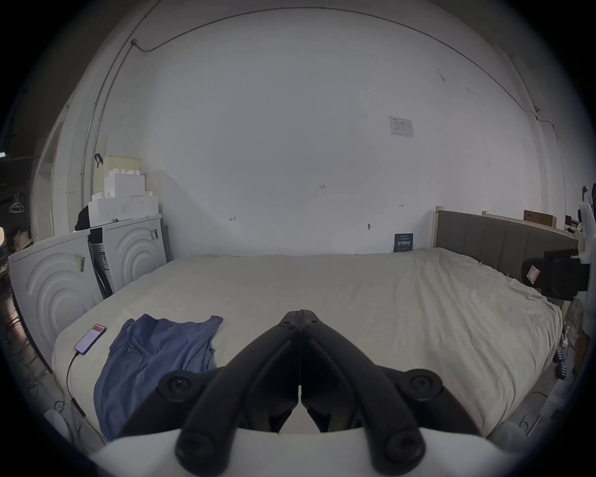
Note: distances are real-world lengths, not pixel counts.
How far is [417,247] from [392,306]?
98.0 cm

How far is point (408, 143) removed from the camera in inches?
42.27

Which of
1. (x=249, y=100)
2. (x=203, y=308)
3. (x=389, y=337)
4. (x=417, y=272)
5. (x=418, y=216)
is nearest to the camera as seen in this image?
(x=389, y=337)

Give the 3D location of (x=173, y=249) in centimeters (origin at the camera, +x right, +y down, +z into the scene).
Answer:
(-105.6, 8.7, 125.8)

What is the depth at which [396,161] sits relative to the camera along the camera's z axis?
43.59 inches

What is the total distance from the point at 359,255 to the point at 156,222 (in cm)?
148.0

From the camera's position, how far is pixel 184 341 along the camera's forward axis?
1.146ft

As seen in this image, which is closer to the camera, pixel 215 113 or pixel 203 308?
pixel 203 308

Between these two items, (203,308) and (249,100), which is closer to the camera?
(203,308)

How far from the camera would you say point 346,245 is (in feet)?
4.05

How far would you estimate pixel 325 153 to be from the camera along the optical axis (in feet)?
3.65

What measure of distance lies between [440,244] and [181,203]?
6.650ft

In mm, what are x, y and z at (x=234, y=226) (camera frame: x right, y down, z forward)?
(-461, -89, 1217)

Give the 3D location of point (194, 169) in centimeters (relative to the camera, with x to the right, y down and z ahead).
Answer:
(-79.1, -53.2, 113.6)

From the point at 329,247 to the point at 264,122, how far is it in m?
1.02

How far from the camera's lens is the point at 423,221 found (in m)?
1.19

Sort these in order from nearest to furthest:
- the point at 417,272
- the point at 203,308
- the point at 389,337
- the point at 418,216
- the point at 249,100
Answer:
the point at 389,337 < the point at 203,308 < the point at 417,272 < the point at 249,100 < the point at 418,216

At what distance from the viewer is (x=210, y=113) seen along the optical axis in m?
1.04

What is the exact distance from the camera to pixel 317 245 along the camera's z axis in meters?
1.24

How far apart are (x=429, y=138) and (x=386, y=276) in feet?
4.16

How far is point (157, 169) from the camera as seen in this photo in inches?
44.38

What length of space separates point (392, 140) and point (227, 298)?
57.41 inches

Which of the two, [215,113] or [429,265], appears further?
[215,113]
